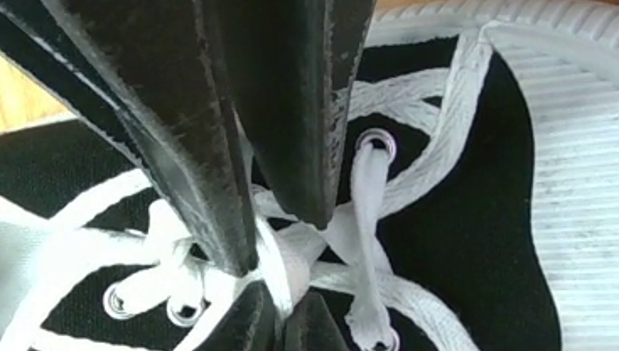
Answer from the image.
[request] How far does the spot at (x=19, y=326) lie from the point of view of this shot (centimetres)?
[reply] roughly 16.3 centimetres
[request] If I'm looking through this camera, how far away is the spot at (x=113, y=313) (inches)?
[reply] roughly 6.3 inches
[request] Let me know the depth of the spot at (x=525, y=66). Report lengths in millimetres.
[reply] roughly 145 millimetres
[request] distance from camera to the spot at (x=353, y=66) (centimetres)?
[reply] roughly 11.8 centimetres
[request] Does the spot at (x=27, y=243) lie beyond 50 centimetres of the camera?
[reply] nope
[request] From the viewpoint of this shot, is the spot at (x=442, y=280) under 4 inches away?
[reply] nope
